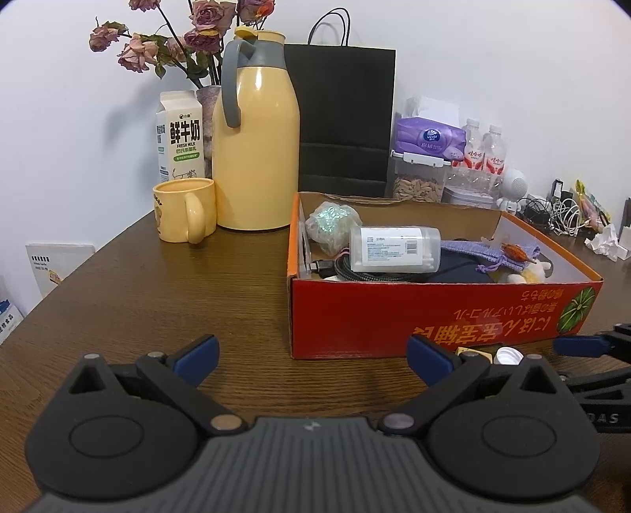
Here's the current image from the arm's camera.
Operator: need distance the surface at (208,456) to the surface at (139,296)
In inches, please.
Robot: My estimate is 10.9 inches.
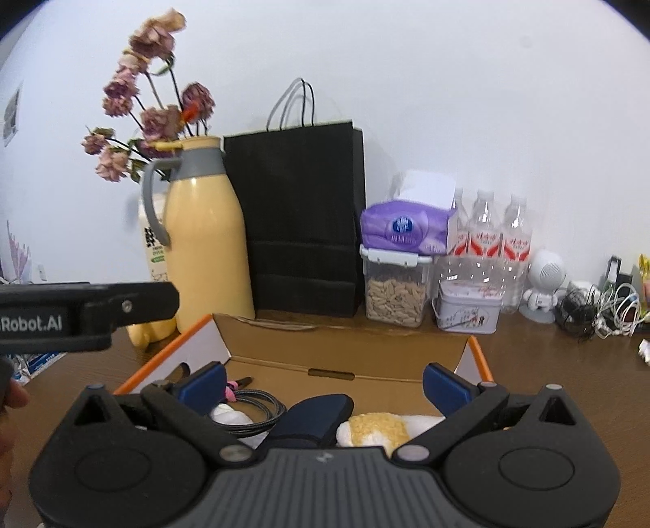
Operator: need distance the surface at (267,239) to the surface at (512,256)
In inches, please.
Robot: My estimate is 17.4 inches.
